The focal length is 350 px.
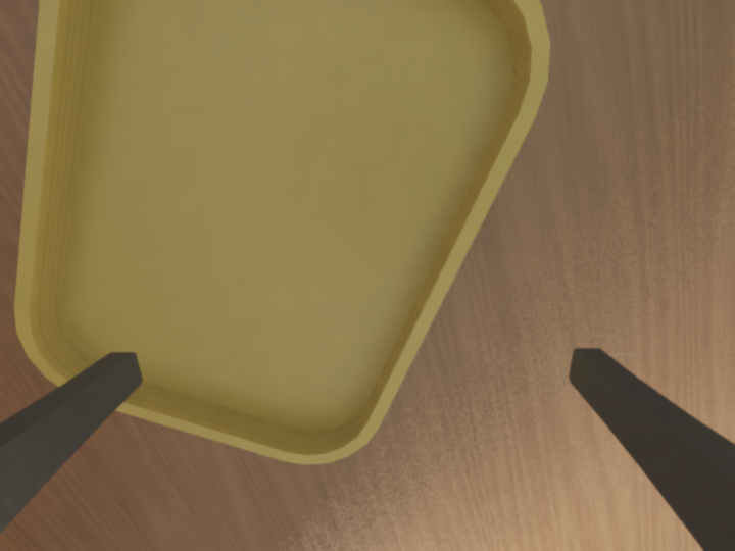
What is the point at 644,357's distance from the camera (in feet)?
0.77

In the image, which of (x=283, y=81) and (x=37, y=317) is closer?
(x=283, y=81)

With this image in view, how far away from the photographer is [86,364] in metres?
0.23

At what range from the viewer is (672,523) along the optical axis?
282 mm

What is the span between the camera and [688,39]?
175 mm

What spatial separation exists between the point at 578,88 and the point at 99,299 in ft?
0.98

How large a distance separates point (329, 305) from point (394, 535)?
20.9cm

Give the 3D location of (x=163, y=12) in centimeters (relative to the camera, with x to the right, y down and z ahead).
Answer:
(-9.8, -12.6, 17.0)

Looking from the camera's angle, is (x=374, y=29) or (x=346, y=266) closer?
(x=374, y=29)

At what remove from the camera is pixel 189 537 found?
0.29m

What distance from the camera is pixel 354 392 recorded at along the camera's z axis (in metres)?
0.24

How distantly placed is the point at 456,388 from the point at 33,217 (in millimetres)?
262

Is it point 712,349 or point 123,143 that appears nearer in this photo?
point 123,143

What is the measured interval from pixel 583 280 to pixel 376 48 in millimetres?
177

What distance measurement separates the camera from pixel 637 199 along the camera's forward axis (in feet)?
0.66

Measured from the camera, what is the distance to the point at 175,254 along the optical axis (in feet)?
0.68

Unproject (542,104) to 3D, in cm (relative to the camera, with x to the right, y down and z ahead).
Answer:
(9.2, -8.9, 18.5)
